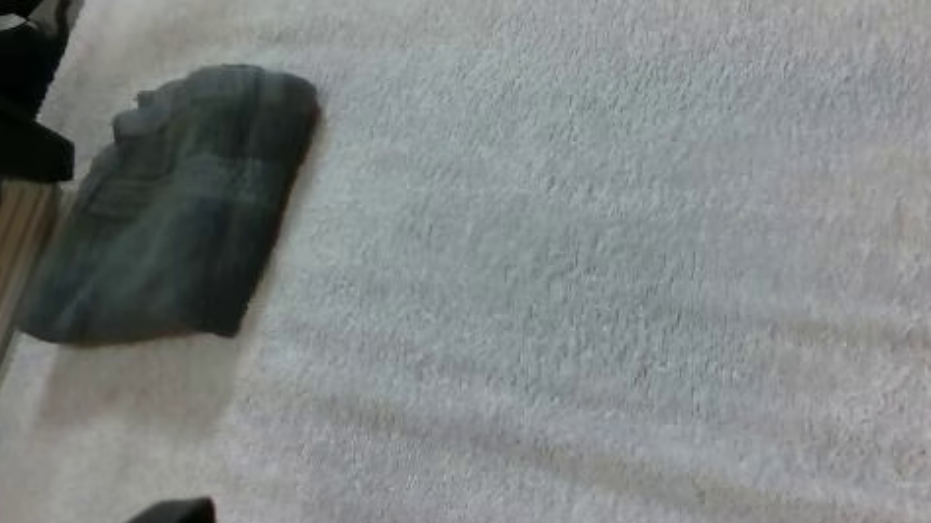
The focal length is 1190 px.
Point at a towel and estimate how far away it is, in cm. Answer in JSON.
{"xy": [164, 246], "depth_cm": 60.4}
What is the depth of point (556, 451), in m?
0.484
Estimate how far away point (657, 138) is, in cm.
50.5
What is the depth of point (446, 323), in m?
0.531
